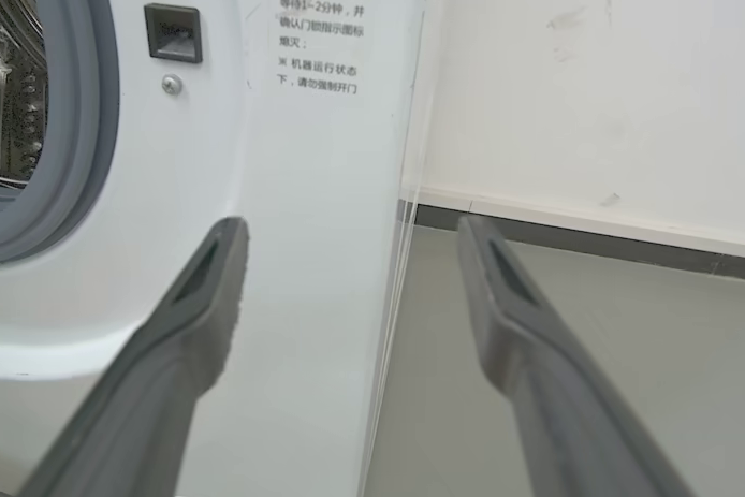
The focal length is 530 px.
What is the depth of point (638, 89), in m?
0.73
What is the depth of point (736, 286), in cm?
81.8
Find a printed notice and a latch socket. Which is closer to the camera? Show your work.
Printed notice: at (321, 22), depth ≈ 17.7 cm
Latch socket: at (172, 33), depth ≈ 21.3 cm
Compare the depths: 17.7 < 21.3
Closer to the camera: printed notice
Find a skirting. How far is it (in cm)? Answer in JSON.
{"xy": [626, 230], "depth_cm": 82.5}
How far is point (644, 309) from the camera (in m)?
0.77
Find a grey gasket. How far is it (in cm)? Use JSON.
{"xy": [85, 91], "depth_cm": 23.4}
